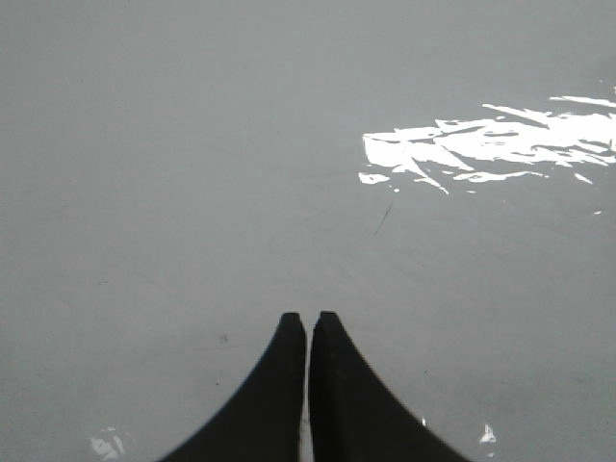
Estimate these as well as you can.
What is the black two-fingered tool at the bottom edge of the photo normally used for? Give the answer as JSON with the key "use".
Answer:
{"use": "gripping and picking up objects"}
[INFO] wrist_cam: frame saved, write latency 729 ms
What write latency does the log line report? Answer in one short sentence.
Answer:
The log reports a write latency of 729 ms.
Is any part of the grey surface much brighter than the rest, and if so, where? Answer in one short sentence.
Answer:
Yes, there is a bright white streaky patch toward the upper right.
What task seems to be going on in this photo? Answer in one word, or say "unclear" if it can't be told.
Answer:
Unclear
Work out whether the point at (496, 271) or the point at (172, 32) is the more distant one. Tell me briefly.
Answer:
The point at (172, 32) is the more distant one.
